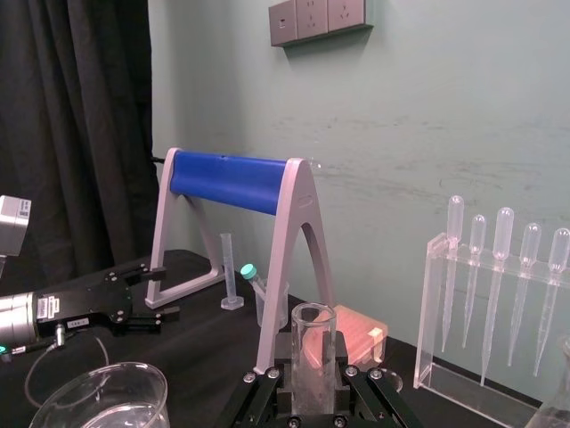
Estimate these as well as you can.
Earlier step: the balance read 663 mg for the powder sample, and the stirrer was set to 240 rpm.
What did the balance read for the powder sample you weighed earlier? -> The balance read 663 mg for the powder sample.
Find the depth of pixel (x=126, y=29). In cm, please. No need to be exact. -> 101 cm, roughly.
From where this photo was taken, how far away is the tube seen at (x=314, y=352), in cm? No need to be exact. -> Its depth is about 14 cm.
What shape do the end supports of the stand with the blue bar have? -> An upside-down V
What's the range from the camera to pixel (x=514, y=324), in cm? No need to be exact. -> I'd estimate 36 cm.
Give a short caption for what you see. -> Robot gripper at a lab bench
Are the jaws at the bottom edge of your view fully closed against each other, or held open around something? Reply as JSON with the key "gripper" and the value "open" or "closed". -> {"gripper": "open"}
